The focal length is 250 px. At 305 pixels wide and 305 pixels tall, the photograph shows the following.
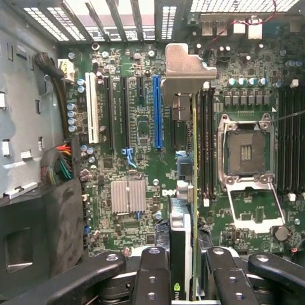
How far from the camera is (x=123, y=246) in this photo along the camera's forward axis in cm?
34.2

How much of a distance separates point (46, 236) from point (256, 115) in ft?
0.912

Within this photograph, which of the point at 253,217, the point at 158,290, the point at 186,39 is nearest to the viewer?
the point at 158,290

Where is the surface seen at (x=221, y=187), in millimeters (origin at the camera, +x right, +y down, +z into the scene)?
(92, 46, 328)

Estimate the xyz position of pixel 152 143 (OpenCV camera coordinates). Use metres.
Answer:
(0.001, -0.011, 0.328)

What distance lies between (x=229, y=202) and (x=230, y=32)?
0.677ft

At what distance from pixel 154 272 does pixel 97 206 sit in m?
0.260

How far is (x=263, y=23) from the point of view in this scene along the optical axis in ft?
0.955

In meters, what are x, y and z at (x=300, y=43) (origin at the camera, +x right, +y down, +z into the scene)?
(0.192, -0.142, 0.311)

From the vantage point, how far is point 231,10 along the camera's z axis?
27.2 cm

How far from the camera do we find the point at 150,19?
0.252 metres

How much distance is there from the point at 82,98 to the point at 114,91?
40 mm

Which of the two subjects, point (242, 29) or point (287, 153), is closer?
point (242, 29)

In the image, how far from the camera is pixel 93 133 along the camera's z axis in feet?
1.037

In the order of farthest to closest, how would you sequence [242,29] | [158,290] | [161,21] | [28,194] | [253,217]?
[253,217] > [242,29] > [161,21] > [28,194] > [158,290]

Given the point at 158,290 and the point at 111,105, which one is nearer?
the point at 158,290

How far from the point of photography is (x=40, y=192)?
0.751 feet

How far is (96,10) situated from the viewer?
23.6cm

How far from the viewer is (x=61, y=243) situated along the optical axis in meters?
0.249

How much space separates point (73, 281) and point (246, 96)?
0.298 m

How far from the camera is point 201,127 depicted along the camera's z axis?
32.1cm

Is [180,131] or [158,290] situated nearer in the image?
[158,290]

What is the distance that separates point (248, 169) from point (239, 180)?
0.064ft
